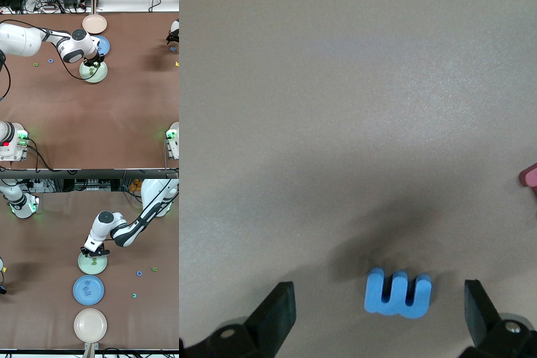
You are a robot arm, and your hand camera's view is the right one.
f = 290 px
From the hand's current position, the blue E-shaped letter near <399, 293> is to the right.
